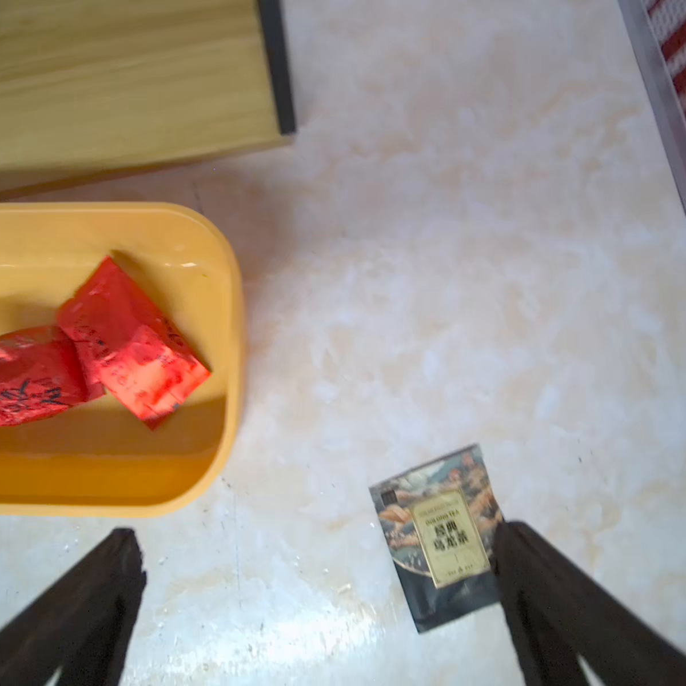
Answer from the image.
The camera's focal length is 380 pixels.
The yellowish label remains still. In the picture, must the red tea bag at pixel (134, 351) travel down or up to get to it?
down
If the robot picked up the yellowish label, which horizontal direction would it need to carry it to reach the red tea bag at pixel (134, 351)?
left
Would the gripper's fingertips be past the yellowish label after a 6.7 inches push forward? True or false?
True
